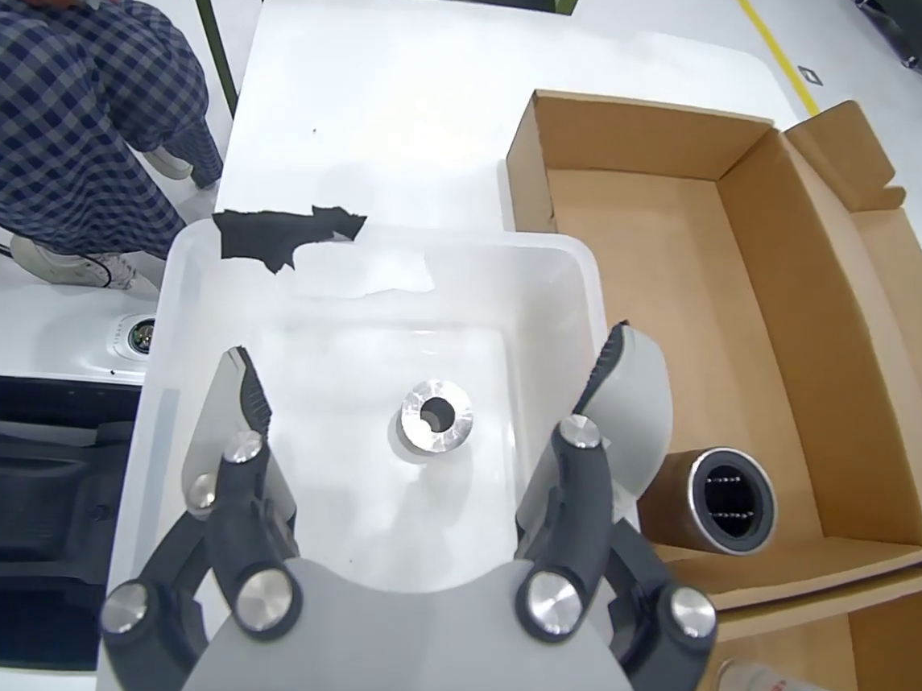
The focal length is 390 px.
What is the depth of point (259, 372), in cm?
24.7
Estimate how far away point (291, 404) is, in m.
0.242
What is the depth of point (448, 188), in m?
0.314
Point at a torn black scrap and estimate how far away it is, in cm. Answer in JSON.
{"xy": [269, 237], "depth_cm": 17.9}
